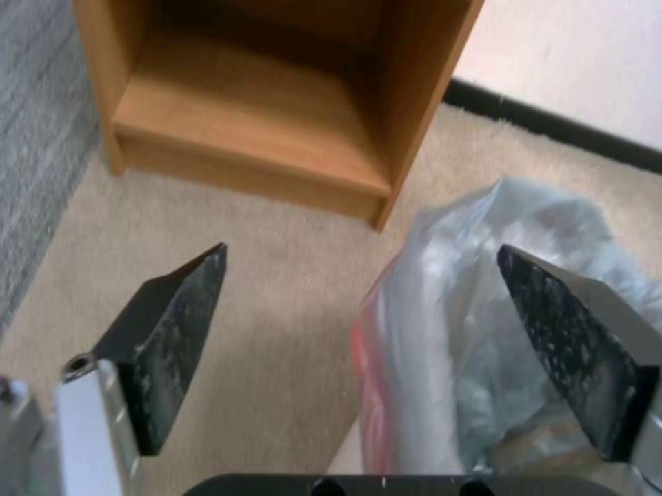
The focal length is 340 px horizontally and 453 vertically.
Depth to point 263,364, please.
38.3 centimeters
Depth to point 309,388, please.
38.4 centimeters
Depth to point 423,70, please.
43.2 centimeters
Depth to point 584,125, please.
87.1 centimeters
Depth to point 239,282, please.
42.1 centimeters
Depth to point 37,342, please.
32.3 centimeters
